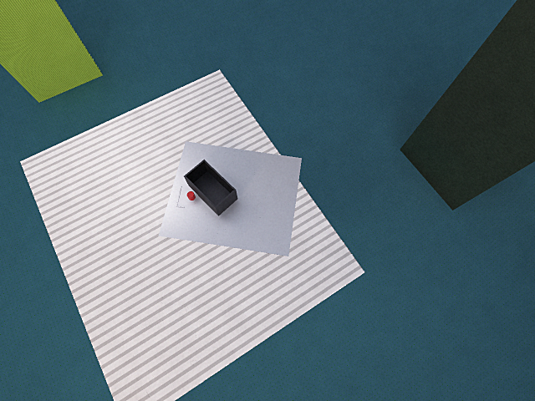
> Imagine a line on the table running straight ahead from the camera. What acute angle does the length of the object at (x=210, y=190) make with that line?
47°.
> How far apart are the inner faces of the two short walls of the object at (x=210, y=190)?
14 cm.
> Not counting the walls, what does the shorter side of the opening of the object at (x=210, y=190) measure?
8 cm.
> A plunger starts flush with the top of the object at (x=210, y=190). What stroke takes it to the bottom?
7 cm.
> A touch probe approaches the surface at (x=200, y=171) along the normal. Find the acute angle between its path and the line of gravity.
88°.
